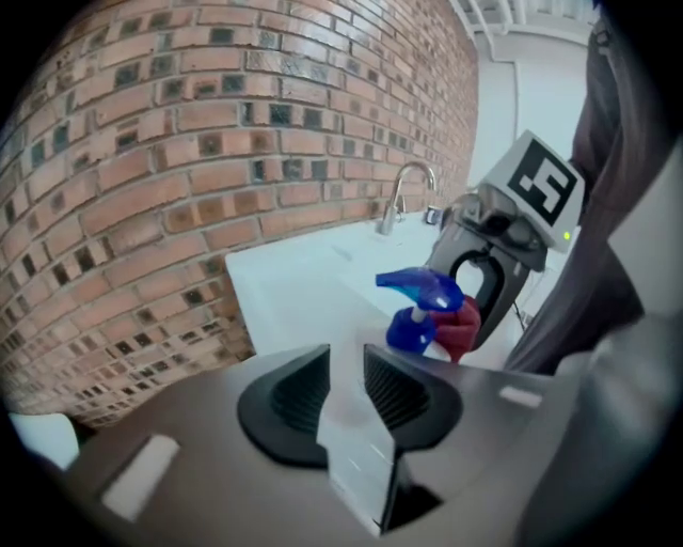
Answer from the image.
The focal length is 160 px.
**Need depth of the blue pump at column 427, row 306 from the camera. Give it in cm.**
8.5 centimeters

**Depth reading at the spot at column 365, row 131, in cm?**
38.5 centimeters

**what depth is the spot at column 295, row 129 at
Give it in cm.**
28.0 centimeters

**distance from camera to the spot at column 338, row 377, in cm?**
19.8 centimeters

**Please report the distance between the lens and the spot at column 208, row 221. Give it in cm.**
26.4 centimeters

